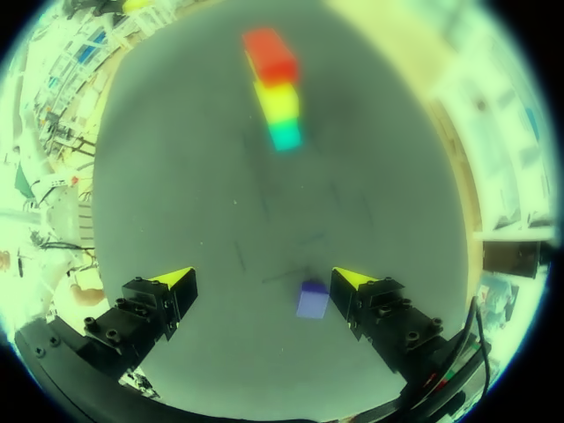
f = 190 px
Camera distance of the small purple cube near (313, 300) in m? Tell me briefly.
It's 0.169 meters away.
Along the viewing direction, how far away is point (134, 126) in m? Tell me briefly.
Close to 0.275 meters.
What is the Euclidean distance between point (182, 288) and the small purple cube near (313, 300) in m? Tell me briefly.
Straight line: 0.135 meters.
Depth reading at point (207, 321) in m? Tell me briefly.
Close to 0.212 meters.
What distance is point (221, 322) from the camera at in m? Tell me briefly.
Roughly 0.209 meters from the viewpoint.
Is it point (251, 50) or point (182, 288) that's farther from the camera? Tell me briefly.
Point (251, 50) is the farther one.
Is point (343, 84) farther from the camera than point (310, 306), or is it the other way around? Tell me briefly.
Point (343, 84) is deeper.
